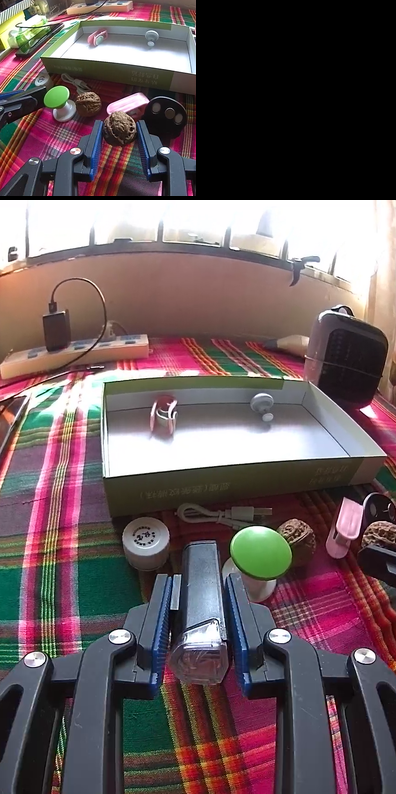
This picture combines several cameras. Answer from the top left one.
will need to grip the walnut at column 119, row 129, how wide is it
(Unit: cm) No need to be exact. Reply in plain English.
The width of the walnut at column 119, row 129 is 3 centimeters.
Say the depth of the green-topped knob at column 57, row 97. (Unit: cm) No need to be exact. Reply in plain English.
The range from the camera to the green-topped knob at column 57, row 97 is 15 centimeters.
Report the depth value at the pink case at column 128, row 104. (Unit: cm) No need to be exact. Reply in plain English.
Measured from the camera, the pink case at column 128, row 104 is 14 centimeters away.
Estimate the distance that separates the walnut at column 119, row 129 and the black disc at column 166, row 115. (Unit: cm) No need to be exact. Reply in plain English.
In the real scene, the walnut at column 119, row 129 and the black disc at column 166, row 115 are separated by 5 centimeters, point to point.
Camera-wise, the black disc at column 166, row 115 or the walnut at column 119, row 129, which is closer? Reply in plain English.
For the black disc at column 166, row 115 versus the walnut at column 119, row 129, closer to the camera is the walnut.
